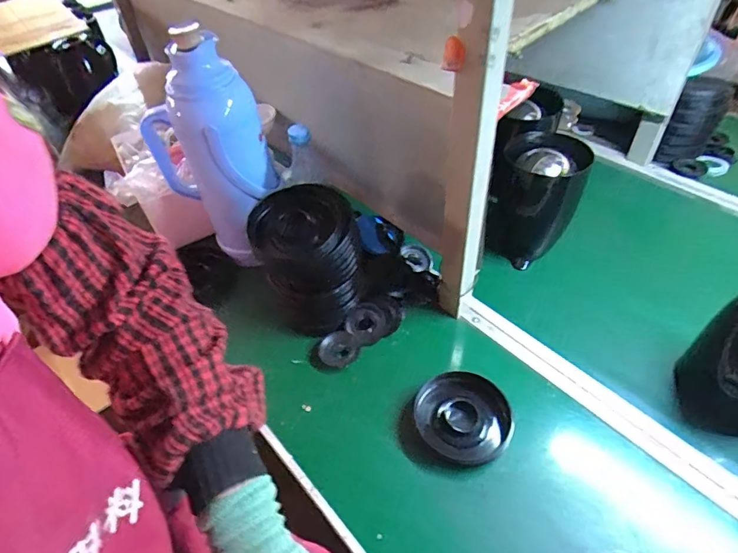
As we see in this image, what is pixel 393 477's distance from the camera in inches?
21.67

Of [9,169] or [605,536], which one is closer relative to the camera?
[9,169]

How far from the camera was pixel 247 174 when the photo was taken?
69.7 centimetres

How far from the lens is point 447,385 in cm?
60.0

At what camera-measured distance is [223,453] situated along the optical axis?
338 millimetres

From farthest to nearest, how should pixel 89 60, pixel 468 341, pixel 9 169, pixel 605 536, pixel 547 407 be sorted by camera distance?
pixel 89 60 > pixel 468 341 > pixel 547 407 > pixel 605 536 > pixel 9 169

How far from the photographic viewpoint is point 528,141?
2.357ft

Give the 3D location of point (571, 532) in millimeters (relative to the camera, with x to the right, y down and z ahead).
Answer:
(222, 281, 501)

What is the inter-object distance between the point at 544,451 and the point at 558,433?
0.098ft

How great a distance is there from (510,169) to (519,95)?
8.57 inches

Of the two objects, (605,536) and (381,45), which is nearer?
(605,536)

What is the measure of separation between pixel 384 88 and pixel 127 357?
464 mm

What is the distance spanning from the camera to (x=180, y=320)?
1.194 feet

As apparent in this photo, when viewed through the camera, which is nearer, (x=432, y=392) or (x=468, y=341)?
(x=432, y=392)

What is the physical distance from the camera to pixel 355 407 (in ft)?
2.021

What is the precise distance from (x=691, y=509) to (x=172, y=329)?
571 mm

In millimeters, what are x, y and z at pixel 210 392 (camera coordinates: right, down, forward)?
(-120, 88, 346)

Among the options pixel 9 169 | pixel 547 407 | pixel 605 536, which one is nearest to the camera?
pixel 9 169

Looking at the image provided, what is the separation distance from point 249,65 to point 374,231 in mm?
412

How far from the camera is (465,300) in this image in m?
0.720

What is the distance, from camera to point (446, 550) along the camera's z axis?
1.626 ft

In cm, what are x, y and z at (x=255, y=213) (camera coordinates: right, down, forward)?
(-15.0, -8.3, 60.1)

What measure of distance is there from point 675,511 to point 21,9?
67.39 inches
